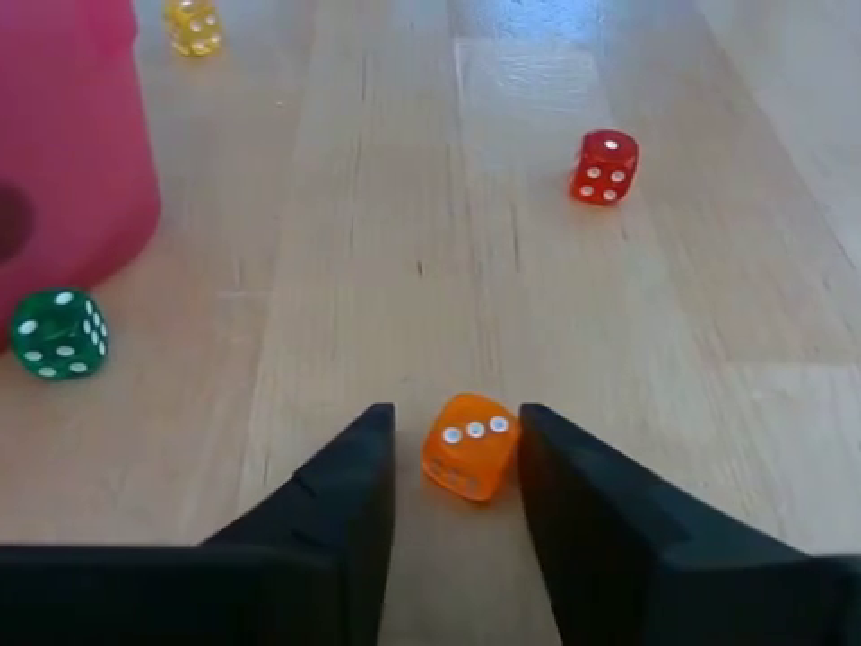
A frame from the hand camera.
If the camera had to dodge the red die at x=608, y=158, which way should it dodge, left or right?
Left.

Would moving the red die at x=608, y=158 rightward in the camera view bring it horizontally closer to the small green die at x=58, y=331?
No.

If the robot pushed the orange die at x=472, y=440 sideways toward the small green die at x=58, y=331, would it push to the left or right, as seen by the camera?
Left.

